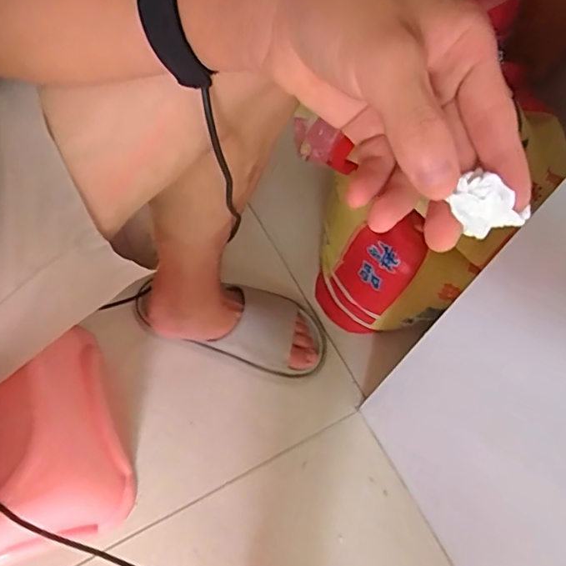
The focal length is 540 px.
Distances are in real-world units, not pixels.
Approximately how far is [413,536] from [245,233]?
1.590 feet

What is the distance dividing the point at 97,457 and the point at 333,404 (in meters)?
0.30

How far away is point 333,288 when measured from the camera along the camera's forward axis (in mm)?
769

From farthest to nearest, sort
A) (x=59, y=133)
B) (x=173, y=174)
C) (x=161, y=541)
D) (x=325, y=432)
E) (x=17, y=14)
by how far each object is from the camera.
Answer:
(x=325, y=432), (x=161, y=541), (x=173, y=174), (x=59, y=133), (x=17, y=14)

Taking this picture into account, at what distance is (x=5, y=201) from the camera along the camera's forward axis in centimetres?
34.4

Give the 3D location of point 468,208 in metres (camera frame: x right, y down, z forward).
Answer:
(0.078, -0.031, 0.227)

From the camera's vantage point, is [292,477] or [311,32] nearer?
[311,32]

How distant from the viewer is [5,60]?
0.30 meters

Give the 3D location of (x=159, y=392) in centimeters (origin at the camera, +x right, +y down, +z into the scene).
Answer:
(-16.6, 14.7, 72.4)

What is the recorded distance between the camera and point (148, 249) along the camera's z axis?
1.605ft

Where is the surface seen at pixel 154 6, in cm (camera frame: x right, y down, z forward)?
(-6.1, -13.2, 25.3)

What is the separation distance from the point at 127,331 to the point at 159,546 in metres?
0.28

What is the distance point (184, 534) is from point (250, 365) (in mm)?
220

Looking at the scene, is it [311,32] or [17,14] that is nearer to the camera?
[311,32]

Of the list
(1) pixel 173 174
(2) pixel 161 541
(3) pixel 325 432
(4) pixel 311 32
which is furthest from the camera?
(3) pixel 325 432

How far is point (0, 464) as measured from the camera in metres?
0.46

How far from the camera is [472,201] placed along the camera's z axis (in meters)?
0.23

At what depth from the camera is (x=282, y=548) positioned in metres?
0.66

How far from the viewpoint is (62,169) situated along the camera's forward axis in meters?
0.34

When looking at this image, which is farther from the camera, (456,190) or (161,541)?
(161,541)

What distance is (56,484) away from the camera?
0.55m

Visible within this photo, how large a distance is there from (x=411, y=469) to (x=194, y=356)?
31.6 cm

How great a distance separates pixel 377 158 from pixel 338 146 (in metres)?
0.38
